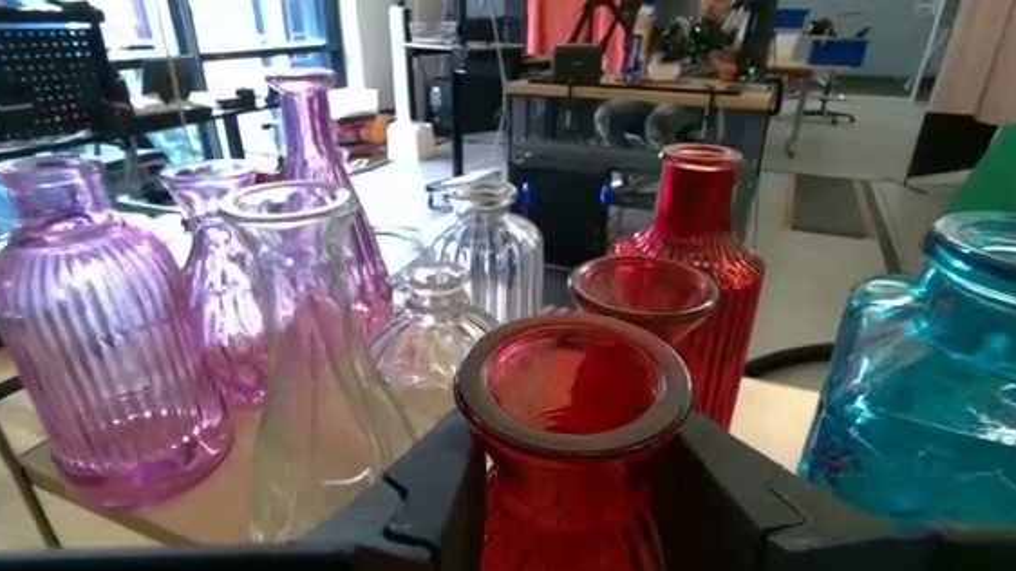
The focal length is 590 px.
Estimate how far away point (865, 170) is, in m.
4.585
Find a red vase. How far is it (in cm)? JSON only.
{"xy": [689, 235], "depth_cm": 22.9}
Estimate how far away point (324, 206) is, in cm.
16.8
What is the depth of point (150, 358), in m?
0.218
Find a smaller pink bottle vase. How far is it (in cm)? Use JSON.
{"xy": [219, 271], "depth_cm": 26.0}
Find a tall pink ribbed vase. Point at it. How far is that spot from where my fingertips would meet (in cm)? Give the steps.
Where the fingertips would meet: pixel (568, 426), depth ~ 10.9 cm
Tall pink ribbed vase: pixel (87, 291), depth ~ 19.8 cm
Forward = object depth - fingertip depth = 19.8 - 10.9 = 8.9 cm
Right of the fingertips ~ -15.5 cm
Down from the fingertips ~ -3.0 cm
Total distance = sqrt(forward**2 + right**2 + down**2) = sqrt(8.9**2 + (-15.5)**2 + (-3.0)**2) = 18.1 cm
